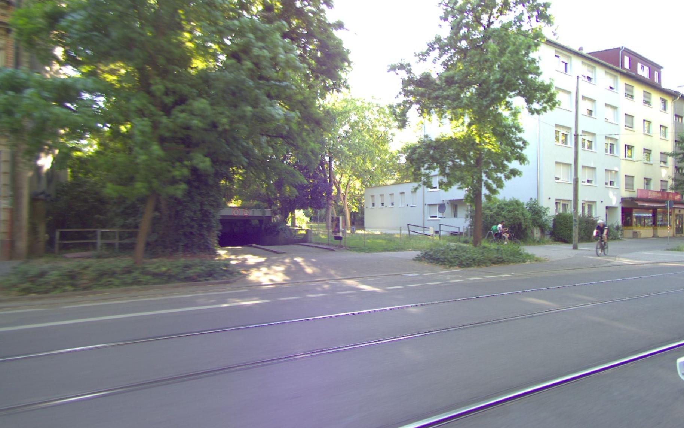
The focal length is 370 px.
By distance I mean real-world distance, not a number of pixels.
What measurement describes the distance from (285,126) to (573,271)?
9.55 meters

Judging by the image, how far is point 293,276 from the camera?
10877mm

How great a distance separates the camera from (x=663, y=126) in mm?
40379

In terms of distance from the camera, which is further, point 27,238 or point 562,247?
point 562,247

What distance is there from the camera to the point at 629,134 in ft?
118

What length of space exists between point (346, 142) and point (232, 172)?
84.0 feet

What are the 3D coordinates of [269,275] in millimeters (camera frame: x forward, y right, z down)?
(10827, -2129, 1723)

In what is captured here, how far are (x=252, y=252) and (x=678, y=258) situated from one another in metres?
18.2

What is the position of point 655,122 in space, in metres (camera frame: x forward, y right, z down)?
(39.21, 33.01, -9.26)

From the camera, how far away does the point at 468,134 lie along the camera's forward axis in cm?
1449

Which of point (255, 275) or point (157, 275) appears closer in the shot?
point (157, 275)

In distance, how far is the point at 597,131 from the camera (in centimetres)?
3257

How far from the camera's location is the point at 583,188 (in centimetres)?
3124

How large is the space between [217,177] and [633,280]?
14.0m

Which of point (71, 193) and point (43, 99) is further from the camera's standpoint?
point (71, 193)

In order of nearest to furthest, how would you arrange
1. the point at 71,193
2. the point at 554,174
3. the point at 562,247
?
1. the point at 71,193
2. the point at 562,247
3. the point at 554,174

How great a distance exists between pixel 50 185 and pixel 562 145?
34.0 metres

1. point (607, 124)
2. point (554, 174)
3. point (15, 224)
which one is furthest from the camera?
point (607, 124)

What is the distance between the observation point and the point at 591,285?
28.3 ft

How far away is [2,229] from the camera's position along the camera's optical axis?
40.0ft

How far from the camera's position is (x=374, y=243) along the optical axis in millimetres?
19444

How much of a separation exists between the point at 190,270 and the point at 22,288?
3.41 metres

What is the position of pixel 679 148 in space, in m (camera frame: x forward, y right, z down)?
(34.80, 31.57, -5.90)
